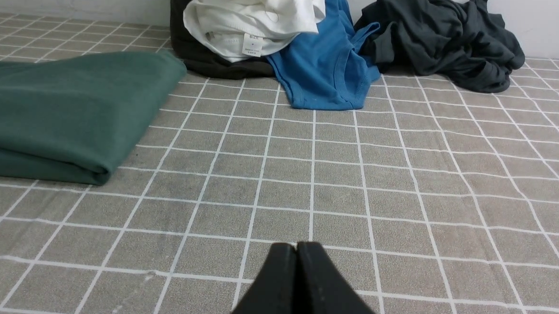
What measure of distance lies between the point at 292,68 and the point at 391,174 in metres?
0.220

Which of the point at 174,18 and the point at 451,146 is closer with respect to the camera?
the point at 451,146

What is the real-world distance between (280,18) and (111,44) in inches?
11.10

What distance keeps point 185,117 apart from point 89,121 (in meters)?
0.109

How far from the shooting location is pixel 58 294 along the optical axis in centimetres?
26.7

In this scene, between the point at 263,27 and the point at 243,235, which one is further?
the point at 263,27

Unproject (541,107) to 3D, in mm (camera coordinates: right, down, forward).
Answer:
(326, -62, 540)

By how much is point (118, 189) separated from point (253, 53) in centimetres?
27.8

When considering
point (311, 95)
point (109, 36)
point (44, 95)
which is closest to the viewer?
point (44, 95)

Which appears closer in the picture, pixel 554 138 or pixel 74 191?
pixel 74 191

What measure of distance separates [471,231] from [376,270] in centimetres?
9.6

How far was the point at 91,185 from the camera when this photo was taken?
35.8 centimetres

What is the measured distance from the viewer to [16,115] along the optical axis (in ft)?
1.277

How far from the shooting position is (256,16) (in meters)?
0.549

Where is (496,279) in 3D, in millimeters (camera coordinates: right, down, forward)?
(150, 85, 299)

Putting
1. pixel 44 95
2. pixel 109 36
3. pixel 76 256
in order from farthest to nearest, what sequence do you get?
pixel 109 36 > pixel 44 95 > pixel 76 256

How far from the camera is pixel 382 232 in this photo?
332 millimetres

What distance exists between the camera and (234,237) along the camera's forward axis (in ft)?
1.043

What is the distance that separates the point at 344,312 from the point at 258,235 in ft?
0.803

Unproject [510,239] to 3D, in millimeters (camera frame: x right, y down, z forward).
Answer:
(178, 63, 333)

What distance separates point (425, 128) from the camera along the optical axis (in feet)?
1.573

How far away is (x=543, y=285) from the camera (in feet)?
0.973

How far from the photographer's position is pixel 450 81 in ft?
1.949
